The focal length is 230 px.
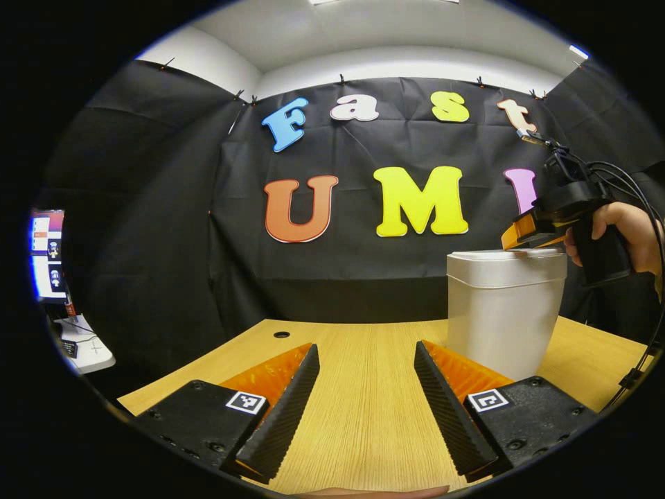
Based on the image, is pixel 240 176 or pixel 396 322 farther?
pixel 240 176

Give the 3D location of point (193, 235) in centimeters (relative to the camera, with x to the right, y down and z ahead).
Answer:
(-50.2, -5.6, 68.0)

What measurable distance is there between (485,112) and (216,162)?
3.925 feet

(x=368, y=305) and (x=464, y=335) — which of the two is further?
(x=368, y=305)

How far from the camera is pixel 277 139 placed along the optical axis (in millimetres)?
779

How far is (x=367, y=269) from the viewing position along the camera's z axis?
66.9cm

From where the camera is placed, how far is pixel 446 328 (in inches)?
21.20

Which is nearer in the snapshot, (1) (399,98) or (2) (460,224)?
(2) (460,224)

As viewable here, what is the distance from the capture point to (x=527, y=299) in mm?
199

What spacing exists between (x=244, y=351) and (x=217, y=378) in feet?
0.45

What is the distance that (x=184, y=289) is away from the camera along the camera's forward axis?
24.90 inches

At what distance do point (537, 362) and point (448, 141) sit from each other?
0.85 m

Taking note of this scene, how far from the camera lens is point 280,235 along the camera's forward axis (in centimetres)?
74.3

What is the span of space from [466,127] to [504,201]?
1.297ft

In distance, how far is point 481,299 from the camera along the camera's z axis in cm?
23.0

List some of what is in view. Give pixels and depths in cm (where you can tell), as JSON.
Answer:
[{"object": "lit monitor", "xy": [46, 252]}, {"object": "white desktop bin", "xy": [504, 312], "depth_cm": 21.1}, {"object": "wooden table", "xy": [358, 361], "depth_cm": 42.5}]

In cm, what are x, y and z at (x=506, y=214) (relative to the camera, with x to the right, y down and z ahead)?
(59.3, -14.6, 58.6)

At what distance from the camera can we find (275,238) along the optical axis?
0.74 m
